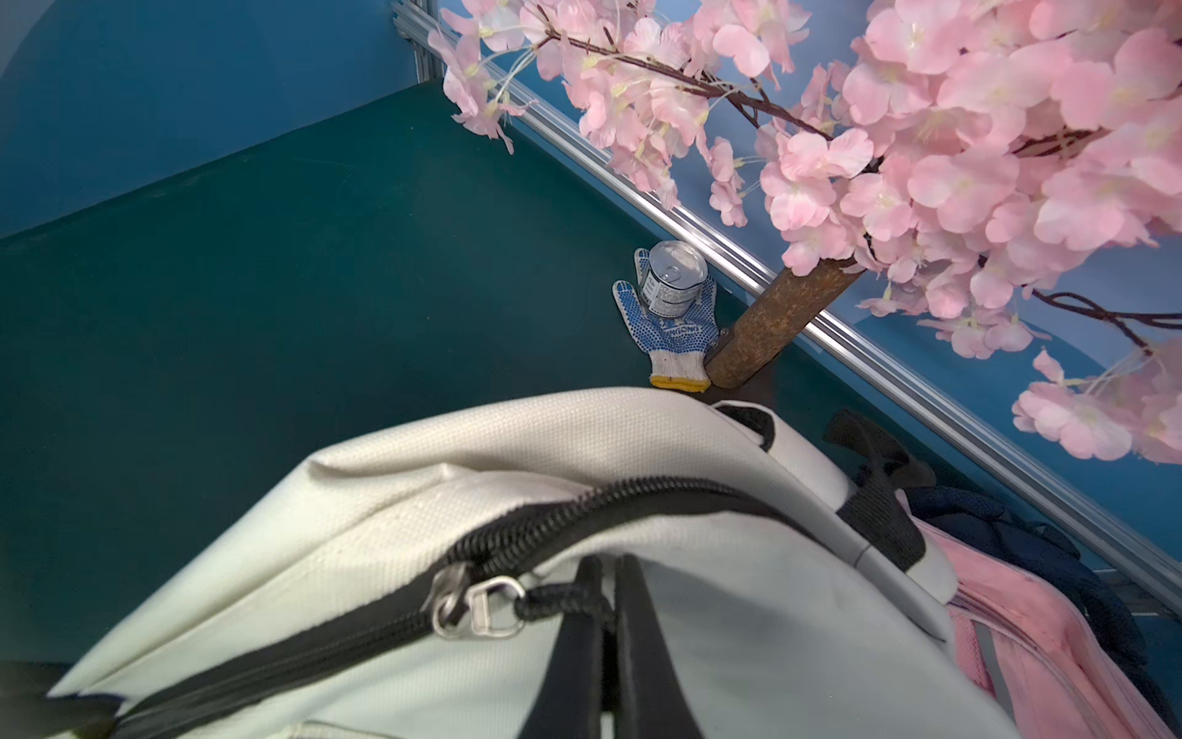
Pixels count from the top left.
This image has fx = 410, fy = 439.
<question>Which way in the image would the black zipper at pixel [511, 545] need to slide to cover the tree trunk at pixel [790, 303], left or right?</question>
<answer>Right.</answer>
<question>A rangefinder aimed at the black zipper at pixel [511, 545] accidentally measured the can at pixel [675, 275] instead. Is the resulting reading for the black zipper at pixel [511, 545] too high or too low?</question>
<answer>Too high.</answer>
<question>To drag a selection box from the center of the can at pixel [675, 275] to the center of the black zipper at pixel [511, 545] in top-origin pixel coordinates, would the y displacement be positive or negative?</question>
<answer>Positive.</answer>
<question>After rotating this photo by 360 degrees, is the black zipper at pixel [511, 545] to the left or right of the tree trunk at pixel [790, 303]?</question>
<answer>Left.</answer>
